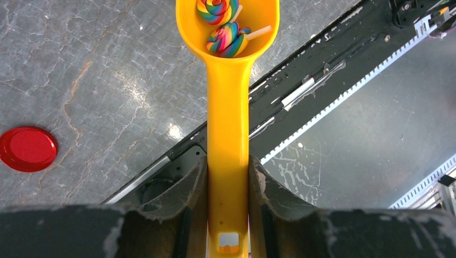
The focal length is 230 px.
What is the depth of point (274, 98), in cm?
39.7
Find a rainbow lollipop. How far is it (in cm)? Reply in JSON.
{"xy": [219, 16], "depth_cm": 14.4}
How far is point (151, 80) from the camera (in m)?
0.334
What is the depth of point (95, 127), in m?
0.333
